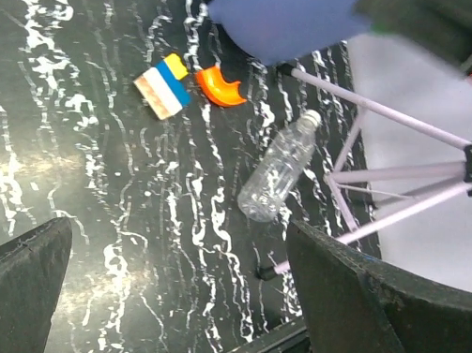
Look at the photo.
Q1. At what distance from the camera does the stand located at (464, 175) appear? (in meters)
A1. I'd estimate 0.467 meters.

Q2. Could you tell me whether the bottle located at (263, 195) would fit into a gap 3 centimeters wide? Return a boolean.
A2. false

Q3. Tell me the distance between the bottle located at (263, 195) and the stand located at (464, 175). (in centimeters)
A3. Close to 25.5 centimeters.

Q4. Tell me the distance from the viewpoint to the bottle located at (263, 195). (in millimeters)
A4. Around 521 millimeters.

